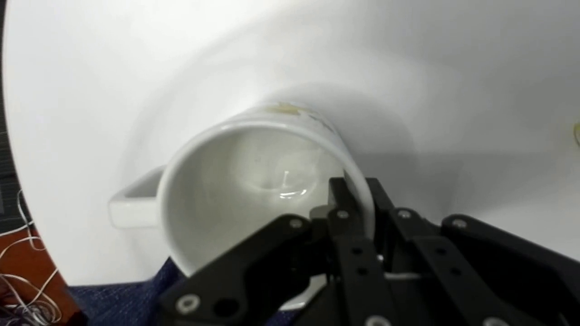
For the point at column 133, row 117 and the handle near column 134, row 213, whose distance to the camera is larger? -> point at column 133, row 117
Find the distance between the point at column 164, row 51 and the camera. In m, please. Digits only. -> 0.200
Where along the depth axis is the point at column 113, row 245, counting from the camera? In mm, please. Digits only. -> 247
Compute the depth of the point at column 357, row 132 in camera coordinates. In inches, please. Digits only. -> 8.7
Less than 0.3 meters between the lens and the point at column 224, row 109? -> yes
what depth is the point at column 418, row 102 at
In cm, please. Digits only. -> 21.4
